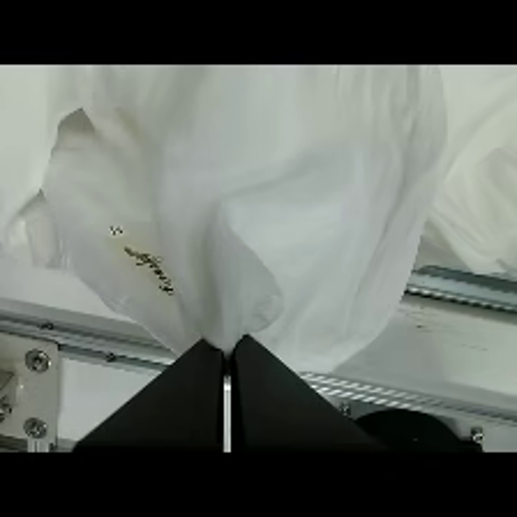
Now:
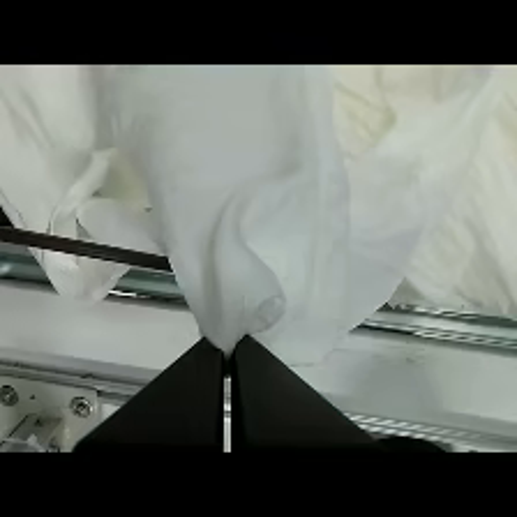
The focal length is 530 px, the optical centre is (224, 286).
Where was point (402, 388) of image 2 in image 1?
[409, 356]
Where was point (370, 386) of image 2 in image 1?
[373, 352]
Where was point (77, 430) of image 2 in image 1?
[32, 387]
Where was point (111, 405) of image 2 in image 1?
[74, 360]
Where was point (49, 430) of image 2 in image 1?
[2, 387]
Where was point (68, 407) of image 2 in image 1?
[22, 361]
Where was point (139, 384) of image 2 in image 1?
[108, 339]
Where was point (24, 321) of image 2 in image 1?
out of view
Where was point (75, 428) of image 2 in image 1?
[29, 384]
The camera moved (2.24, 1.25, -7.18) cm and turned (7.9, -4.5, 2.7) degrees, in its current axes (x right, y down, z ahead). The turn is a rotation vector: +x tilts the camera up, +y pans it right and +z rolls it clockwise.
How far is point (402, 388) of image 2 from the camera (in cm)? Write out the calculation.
In image 1: (409, 356)
Lens distortion: small
Without the rotation = (409, 356) rotated by (-7.9, 4.5, -2.7) degrees = (468, 425)
Shift in x = 468 - 402 = 66 px
Pixels from centre = 468 - 224 = 244 px
Depth = (focal length * move right - pixels from centre * move ahead) / shift = (530 * 2.24 - 244 * (-7.18)) / 66 = (1187.2 - (-1751.92)) / 66 = 2939.12 / 66 = 44.5 cm
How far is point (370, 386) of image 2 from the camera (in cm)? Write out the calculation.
In image 1: (373, 352)
Lens distortion: small
Without the rotation = (373, 352) rotated by (-7.9, 4.5, -2.7) degrees = (429, 422)
Shift in x = 429 - 370 = 59 px
Pixels from centre = 429 - 224 = 205 px
Depth = (focal length * move right - pixels from centre * move ahead) / shift = (530 * 2.24 - 205 * (-7.18)) / 59 = (1187.2 - (-1471.9)) / 59 = 2659.1 / 59 = 45.1 cm
